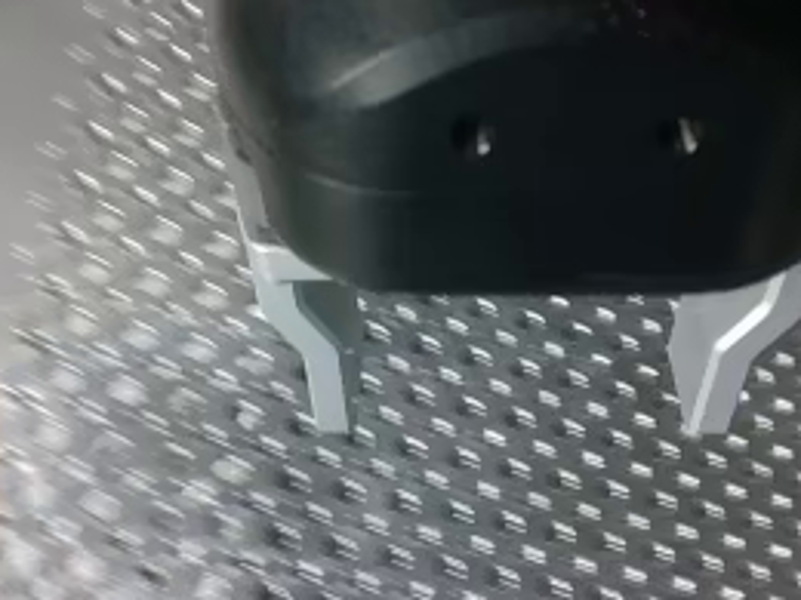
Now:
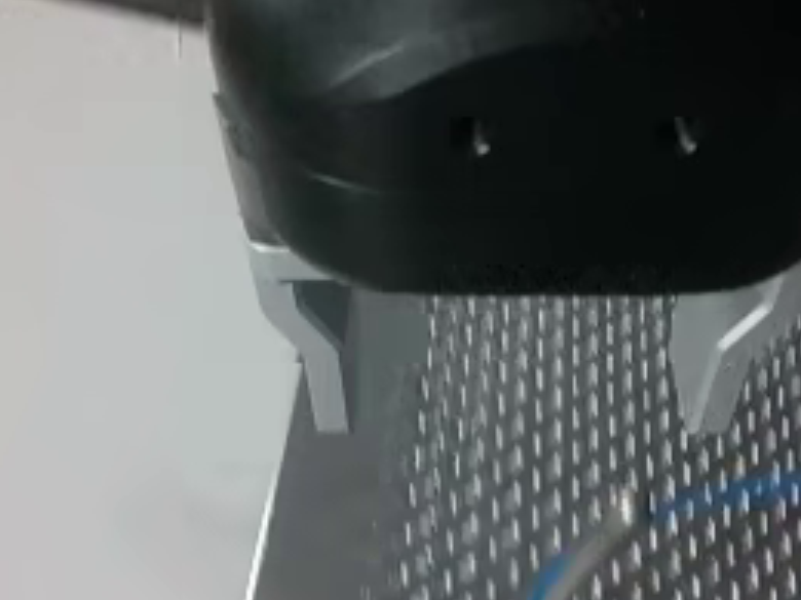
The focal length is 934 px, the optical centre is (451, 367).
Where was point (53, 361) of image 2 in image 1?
out of view
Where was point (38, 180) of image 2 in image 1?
out of view
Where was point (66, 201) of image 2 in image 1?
out of view
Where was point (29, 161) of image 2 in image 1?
out of view
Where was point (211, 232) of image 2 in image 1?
out of view
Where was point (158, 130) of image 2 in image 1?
out of view
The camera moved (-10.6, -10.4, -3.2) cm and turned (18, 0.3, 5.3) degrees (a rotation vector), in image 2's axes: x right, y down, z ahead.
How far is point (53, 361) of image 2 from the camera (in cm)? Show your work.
Match in image 1: out of view, so can't triangulate
Depth by eye ≈ 45.8 cm
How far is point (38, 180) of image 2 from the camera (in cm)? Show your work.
Match in image 1: out of view, so can't triangulate
Depth by eye ≈ 52.7 cm
